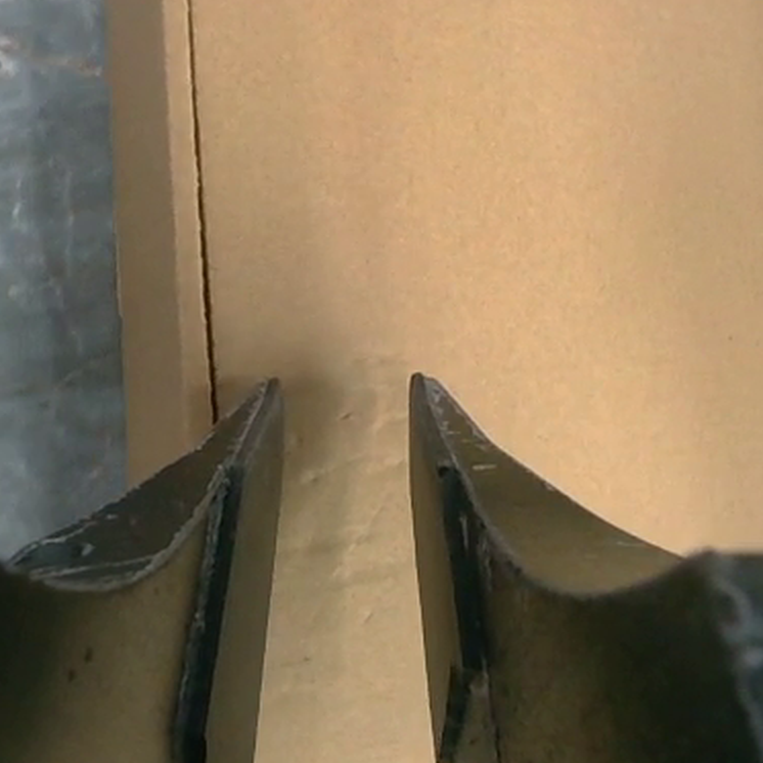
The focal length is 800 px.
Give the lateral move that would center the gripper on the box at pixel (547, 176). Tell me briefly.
About 48 millimetres to the right.
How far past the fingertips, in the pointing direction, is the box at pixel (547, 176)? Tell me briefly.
Roughly 64 millimetres.
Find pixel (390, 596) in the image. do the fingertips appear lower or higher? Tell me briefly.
In the image, the fingertips appear higher than pixel (390, 596).
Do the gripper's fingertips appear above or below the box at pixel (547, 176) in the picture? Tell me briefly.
The gripper's fingertips appear below the box at pixel (547, 176) in the picture.
